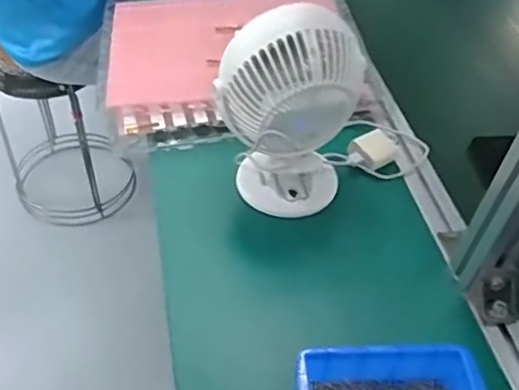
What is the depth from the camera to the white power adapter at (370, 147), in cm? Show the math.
Edges: (352, 165), (396, 142)
Physical size across the line of sight ≈ 6.0 cm
Apparent size = √((396 - 352)² + (165 - 142)²) = 50 px
Focal length ≈ 570 px
Distance = focal length · physical size / apparent size = 570 · 6.0 / 50 = 68.4 cm
